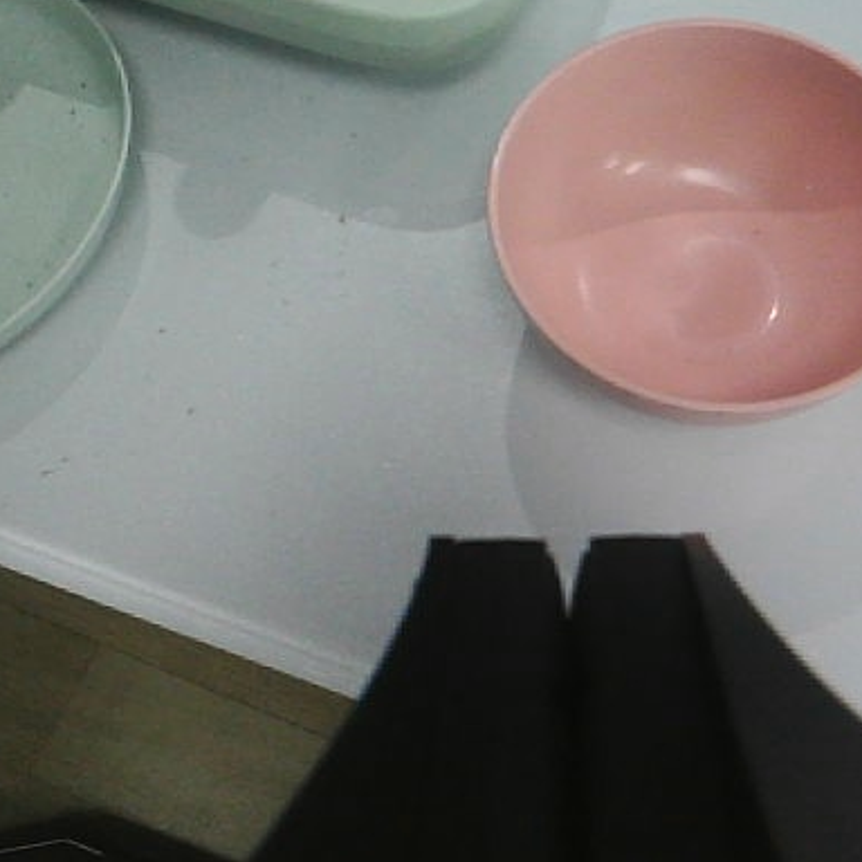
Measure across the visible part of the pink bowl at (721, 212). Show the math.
True size ≈ 12.2 cm
Edge pixels: (576, 358), (860, 74)
Size in pixels = √((860 − 576)² + (358 − 74)²) = 402 px
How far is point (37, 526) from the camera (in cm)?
33.9
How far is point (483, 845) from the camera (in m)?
0.070
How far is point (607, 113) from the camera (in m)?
0.347
